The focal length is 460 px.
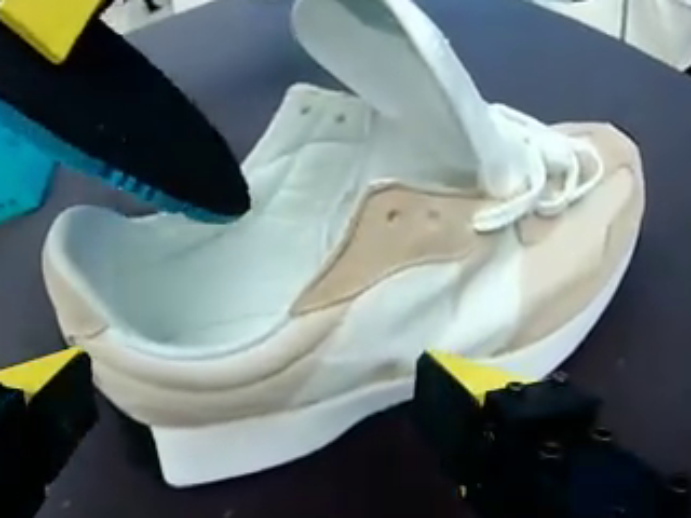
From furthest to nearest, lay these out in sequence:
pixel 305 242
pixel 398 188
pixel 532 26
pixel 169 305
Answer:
1. pixel 532 26
2. pixel 305 242
3. pixel 169 305
4. pixel 398 188

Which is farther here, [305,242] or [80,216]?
[305,242]

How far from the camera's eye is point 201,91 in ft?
1.587

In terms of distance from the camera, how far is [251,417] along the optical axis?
156mm

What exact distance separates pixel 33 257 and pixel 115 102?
0.968 feet

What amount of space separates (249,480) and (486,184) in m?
0.153

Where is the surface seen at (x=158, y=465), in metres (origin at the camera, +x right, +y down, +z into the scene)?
(-0.082, 0.102, 0.190)

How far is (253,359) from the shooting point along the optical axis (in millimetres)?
133

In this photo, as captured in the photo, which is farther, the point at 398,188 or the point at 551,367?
the point at 551,367

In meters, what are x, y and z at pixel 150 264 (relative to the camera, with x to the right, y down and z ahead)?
(-0.076, 0.004, 0.169)

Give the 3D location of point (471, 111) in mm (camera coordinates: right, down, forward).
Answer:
(36, -38, 117)

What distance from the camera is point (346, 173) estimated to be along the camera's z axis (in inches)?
7.82

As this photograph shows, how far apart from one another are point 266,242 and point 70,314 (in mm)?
94

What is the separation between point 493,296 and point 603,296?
7.2 cm

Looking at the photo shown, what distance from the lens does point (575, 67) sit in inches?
15.01

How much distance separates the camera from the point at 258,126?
1.306ft

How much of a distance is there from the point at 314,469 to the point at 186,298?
9.4 centimetres

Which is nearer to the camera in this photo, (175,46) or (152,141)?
(152,141)

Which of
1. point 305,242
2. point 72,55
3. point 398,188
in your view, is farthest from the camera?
point 305,242

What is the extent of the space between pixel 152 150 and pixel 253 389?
0.261ft

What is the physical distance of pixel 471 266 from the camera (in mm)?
150

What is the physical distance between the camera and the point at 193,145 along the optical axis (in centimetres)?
12.5

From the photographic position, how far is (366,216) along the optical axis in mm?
125
